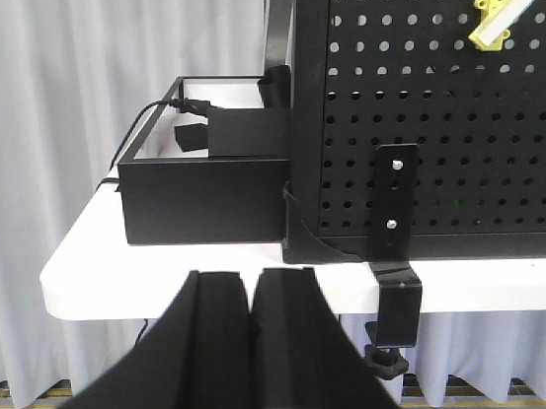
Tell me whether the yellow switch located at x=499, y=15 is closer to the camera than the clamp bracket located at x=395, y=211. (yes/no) Yes.
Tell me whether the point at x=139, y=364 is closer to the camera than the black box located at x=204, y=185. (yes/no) Yes.
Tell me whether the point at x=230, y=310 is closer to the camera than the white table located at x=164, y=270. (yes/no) Yes.
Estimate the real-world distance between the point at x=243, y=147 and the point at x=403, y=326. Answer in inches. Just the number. 6.9
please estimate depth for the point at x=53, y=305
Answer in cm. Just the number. 34.5
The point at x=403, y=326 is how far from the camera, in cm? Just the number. 35.8
